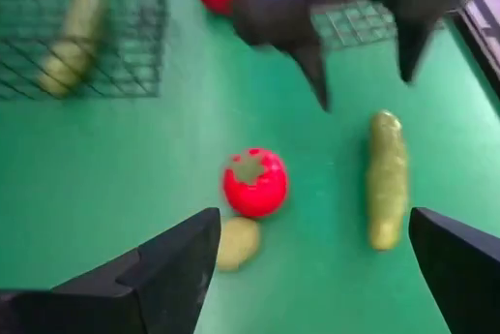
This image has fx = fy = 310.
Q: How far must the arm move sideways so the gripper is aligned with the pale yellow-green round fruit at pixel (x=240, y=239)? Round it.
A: From here, 6 centimeters to the left.
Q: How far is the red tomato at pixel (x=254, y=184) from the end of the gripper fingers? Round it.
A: It measures 20 centimeters.
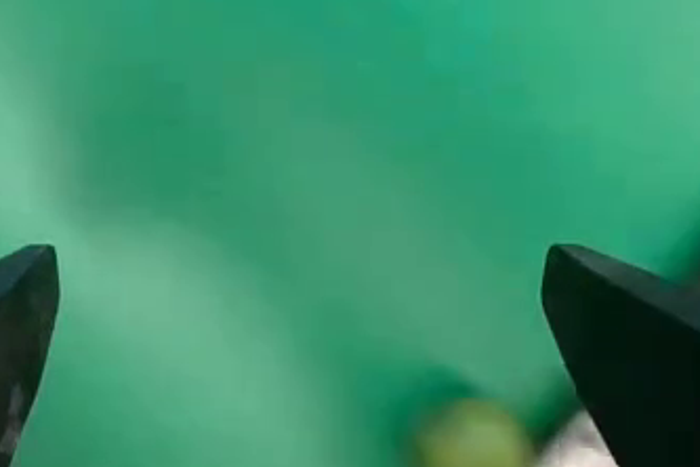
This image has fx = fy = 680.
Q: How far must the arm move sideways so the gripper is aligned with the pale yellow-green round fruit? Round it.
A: From here, 9 centimeters to the right.
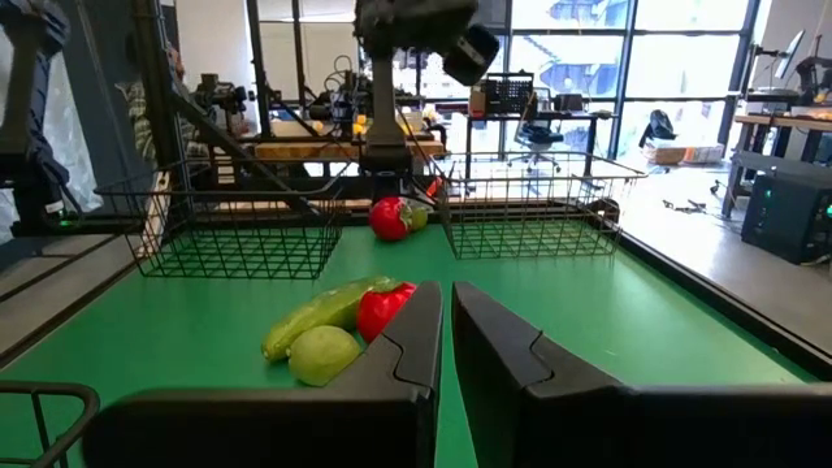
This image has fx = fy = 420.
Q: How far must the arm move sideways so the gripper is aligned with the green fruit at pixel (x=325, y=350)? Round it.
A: From here, 9 centimeters to the left.
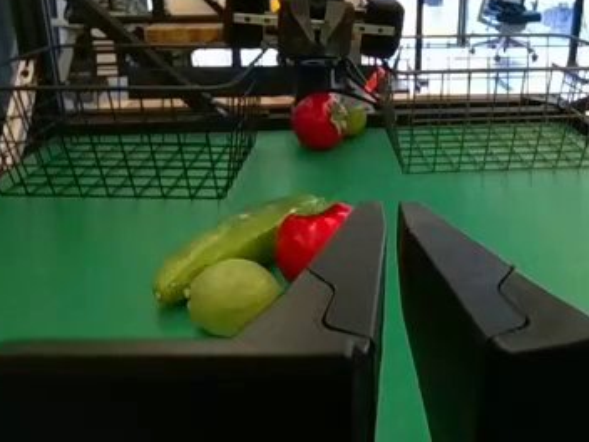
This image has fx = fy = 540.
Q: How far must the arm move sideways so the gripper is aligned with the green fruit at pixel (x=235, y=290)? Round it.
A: From here, 9 centimeters to the left.
